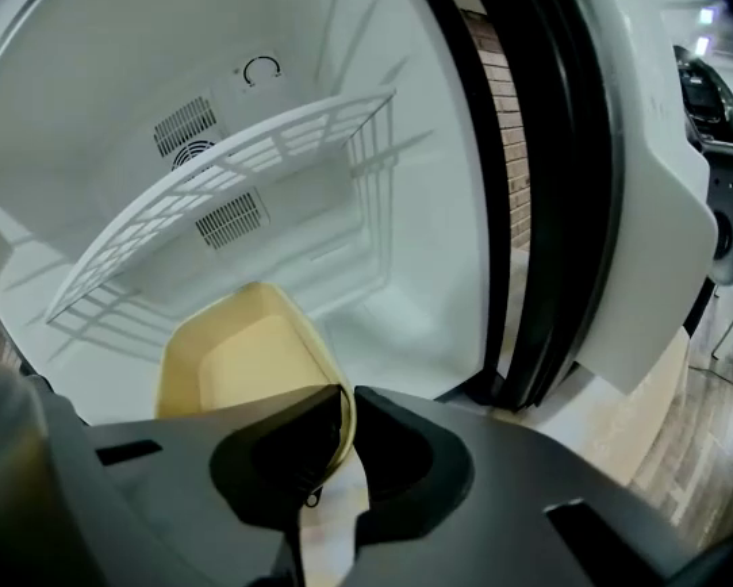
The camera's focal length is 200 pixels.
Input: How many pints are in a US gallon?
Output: There are 8 pints in a US gallon.
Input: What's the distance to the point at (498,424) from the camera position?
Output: About 6.3 cm
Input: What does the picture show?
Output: A robot's gripper holds a pale yellow tray inside an open white fridge with a wire shelf.
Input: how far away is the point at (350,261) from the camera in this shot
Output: About 31.1 cm
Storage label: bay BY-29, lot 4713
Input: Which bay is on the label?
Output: The label gives bay BY-29.
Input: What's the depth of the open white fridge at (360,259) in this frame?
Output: About 31.3 cm
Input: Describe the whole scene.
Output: A dark gripper grips the rim of a pale yellow tray inside a small white fridge that is otherwise mostly empty, with a white wire shelf and vents on the back wall. The fridge door stands open on the right, with a brick wall visible through the gap. Further right there is a wood-look floor and some dark equipment in the background.
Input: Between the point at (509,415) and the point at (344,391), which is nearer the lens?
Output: The point at (344,391)
